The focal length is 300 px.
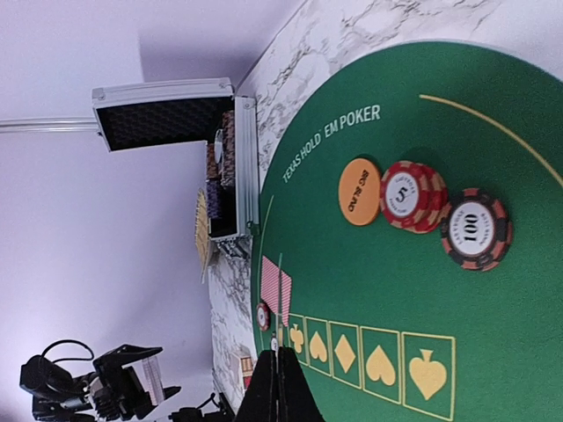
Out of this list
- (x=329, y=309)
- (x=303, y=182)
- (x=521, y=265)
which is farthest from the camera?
(x=303, y=182)

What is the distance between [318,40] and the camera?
0.893 ft

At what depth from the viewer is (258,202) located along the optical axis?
422mm

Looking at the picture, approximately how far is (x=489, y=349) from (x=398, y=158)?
5.02 inches

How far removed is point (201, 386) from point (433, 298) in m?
0.89

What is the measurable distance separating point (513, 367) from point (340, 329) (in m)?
0.15

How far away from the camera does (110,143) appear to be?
0.50 meters

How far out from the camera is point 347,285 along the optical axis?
234mm

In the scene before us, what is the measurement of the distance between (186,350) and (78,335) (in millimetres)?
321

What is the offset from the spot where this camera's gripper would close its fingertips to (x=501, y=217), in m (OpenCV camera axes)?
(0.102, -0.048, 0.017)

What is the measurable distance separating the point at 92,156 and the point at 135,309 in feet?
1.45

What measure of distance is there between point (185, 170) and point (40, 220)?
44.6cm

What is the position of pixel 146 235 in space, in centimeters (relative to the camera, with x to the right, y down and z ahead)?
(-35.0, 7.2, 77.9)

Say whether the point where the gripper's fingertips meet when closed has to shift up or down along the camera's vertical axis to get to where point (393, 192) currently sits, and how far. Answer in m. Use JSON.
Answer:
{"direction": "up", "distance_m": 0.062}

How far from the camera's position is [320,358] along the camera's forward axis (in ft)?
0.87

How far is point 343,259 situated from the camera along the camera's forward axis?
23.8 centimetres

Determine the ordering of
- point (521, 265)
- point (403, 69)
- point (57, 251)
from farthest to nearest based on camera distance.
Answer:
point (57, 251) > point (403, 69) > point (521, 265)

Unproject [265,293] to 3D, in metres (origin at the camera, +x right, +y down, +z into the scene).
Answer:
(-0.012, 0.115, 0.402)

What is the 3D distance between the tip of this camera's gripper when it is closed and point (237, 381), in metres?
0.57

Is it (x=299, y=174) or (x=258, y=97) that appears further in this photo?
(x=258, y=97)

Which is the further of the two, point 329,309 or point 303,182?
point 303,182

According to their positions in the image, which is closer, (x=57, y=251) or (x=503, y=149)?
(x=503, y=149)

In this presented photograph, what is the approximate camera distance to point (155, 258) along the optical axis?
78.5cm

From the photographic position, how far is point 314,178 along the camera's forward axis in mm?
282

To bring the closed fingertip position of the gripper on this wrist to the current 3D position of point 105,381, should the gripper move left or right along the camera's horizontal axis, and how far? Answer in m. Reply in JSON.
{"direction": "left", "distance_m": 0.239}

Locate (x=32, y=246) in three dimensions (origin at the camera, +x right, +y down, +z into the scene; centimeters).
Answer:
(-66.0, 10.4, 64.2)

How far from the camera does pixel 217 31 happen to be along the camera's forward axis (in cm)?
39.0
